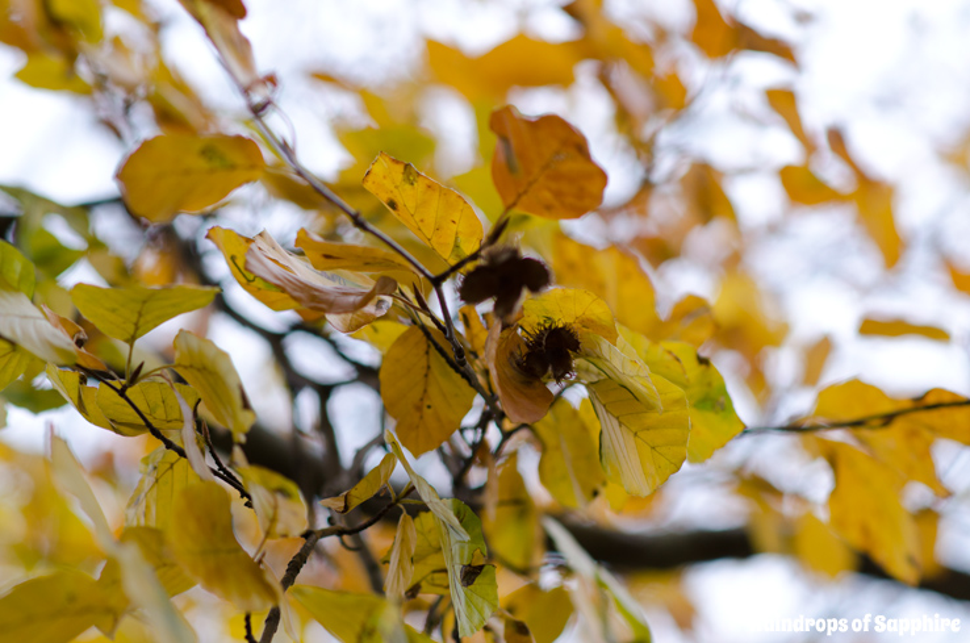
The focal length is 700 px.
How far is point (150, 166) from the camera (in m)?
0.347
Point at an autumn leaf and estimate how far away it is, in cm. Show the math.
Pixel: (137, 307)
Endpoints: (78, 309), (214, 297)
Size in the image = sqrt((214 - 78)^2 + (309 - 297)^2) = 137 px
Actual size ≈ 6.0 cm
Distance = focal length * actual size / size in the image = 700 * 6.0 / 137 = 30.7 cm
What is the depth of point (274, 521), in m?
0.278
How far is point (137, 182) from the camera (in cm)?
34.5
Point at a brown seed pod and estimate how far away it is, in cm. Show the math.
Pixel: (504, 279)
Endpoints: (459, 292), (544, 267)
Size in the image = sqrt((544 - 459)^2 + (292 - 267)^2) = 89 px
Actual size ≈ 3.1 cm
Distance = focal length * actual size / size in the image = 700 * 3.1 / 89 = 24.4 cm
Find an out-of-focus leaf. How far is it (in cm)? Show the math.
Pixel: (185, 174)
Endpoints: (122, 190), (262, 153)
Size in the image = sqrt((262 - 122)^2 + (190 - 153)^2) = 145 px
Actual size ≈ 7.3 cm
Distance = focal length * actual size / size in the image = 700 * 7.3 / 145 = 35.2 cm
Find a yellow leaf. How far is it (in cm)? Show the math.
Pixel: (316, 282)
Endpoints: (246, 255), (388, 308)
Size in the image = sqrt((388 - 246)^2 + (308 - 255)^2) = 152 px
Actual size ≈ 5.7 cm
Distance = focal length * actual size / size in the image = 700 * 5.7 / 152 = 26.2 cm
